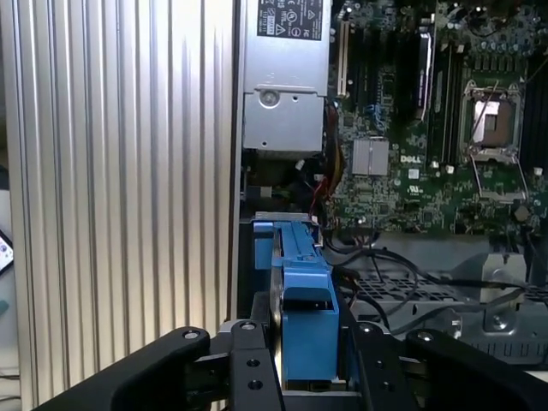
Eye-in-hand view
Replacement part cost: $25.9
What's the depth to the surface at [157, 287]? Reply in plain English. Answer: Approximately 44.1 centimetres.
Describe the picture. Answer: A black gripper reaches toward a blue bracket in an open computer with a green circuit board, beside a ridged silver panel.
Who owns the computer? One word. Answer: Unknown
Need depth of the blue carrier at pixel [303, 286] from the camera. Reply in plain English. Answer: The camera is 12.5 centimetres from the blue carrier at pixel [303, 286].
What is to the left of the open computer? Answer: A ridged, silver metallic panel is to the left of the open computer.
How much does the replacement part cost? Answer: It costs $25.9.
